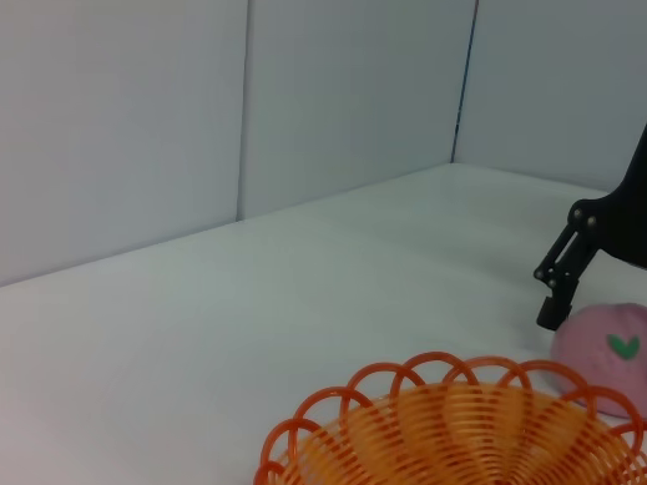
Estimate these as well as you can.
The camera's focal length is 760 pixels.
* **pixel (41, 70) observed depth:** 452 millimetres.
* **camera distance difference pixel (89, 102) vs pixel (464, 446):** 178 millimetres.
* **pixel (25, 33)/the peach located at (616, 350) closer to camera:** The peach located at (616, 350).
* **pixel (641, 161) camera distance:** 357 millimetres.
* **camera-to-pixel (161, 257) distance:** 540 millimetres.
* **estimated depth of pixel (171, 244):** 563 millimetres.
